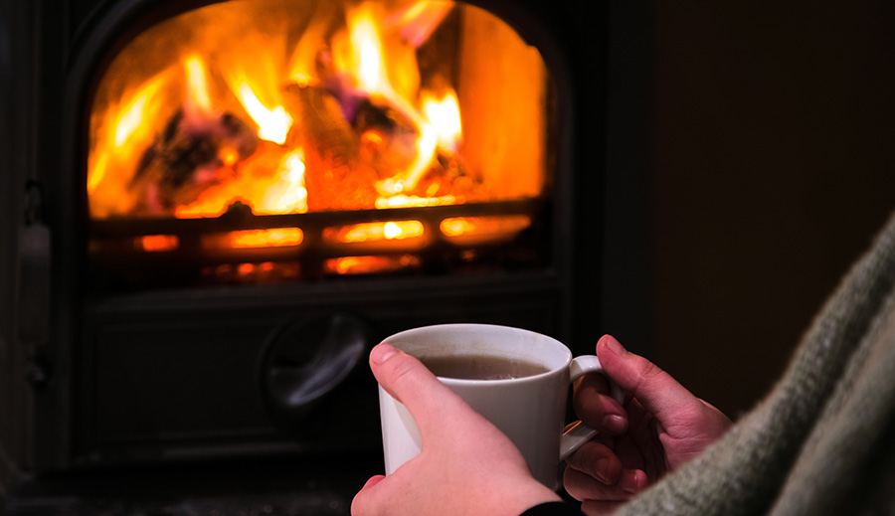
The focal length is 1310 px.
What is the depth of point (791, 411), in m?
0.50
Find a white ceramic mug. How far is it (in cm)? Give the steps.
Location: (498, 398)
Edge pixels: (381, 388), (620, 400)
Span in the image = √((620 − 381)² + (400 − 388)²) = 239 px
Real span ≈ 11.3 cm
Depth = focal length × real span / span in the image = 1310 × 11.3 / 239 = 61.9 cm
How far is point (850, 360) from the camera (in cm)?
49.4
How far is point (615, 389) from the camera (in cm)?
68.6
